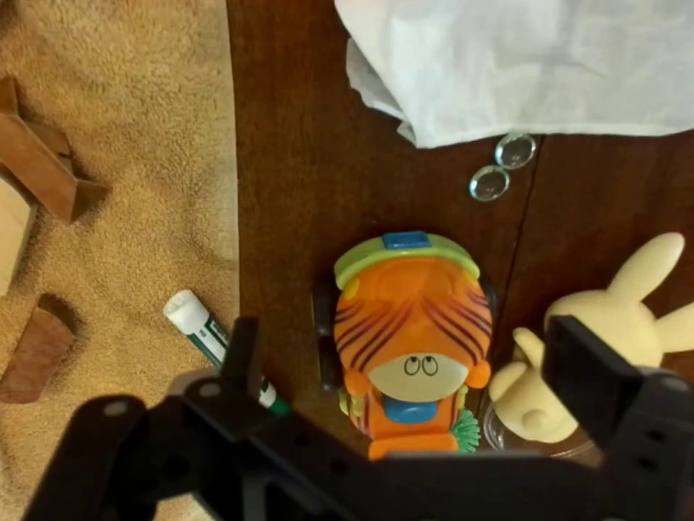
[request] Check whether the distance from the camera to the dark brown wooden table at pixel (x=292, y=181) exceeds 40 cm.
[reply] no
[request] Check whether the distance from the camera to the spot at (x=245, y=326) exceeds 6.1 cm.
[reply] yes
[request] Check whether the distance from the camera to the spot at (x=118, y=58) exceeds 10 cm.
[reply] yes
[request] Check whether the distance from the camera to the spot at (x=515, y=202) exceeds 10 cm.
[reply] yes
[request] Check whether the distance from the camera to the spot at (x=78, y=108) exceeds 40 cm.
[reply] no
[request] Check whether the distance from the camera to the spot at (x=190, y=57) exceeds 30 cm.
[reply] no
